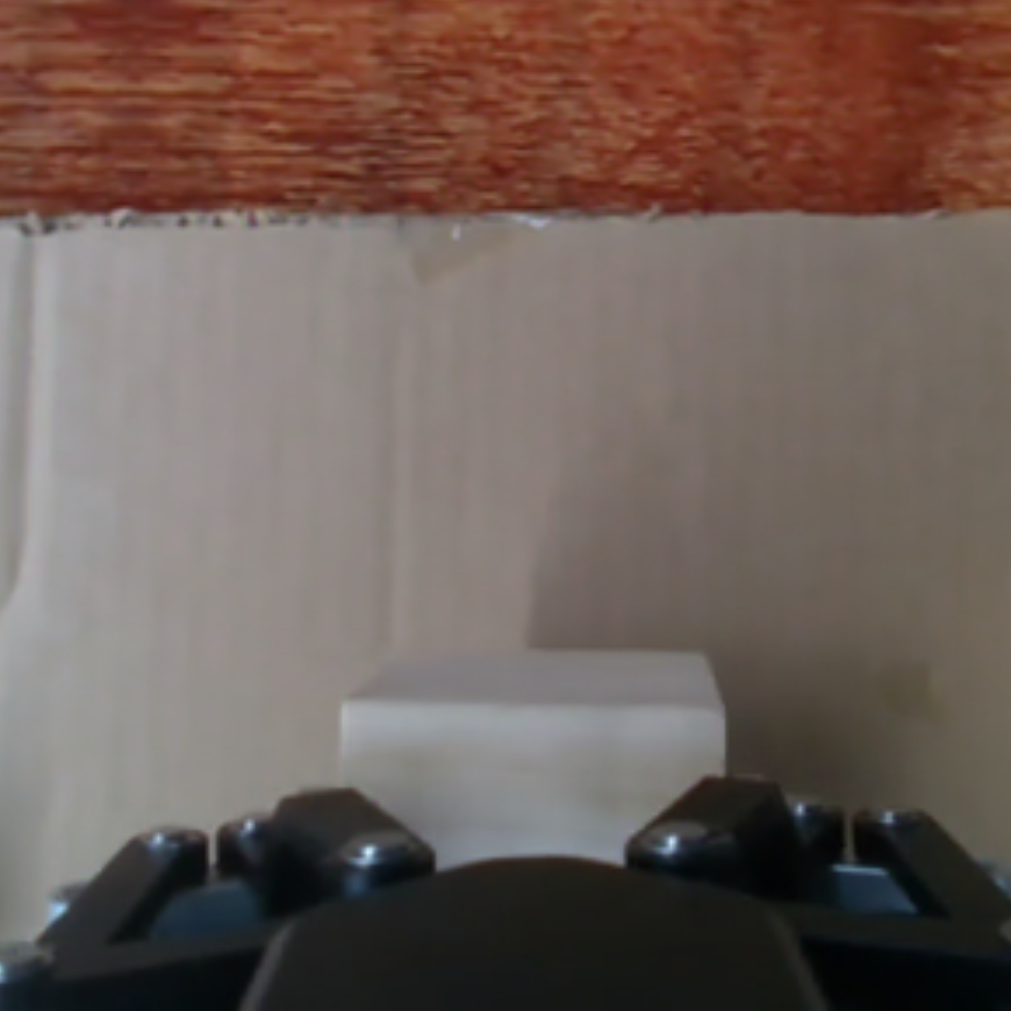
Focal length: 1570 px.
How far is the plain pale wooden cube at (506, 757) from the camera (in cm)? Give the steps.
Real span ≈ 5.9 cm
Edge pixels: (342, 761), (722, 752)
Span in the image = √((722 − 342)² + (761 − 752)²) = 380 px
Depth = focal length × real span ÷ span in the image = 1570 × 5.9 ÷ 380 = 24.4 cm
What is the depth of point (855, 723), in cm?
34.1
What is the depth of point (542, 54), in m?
0.360
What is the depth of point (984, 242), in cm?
35.5
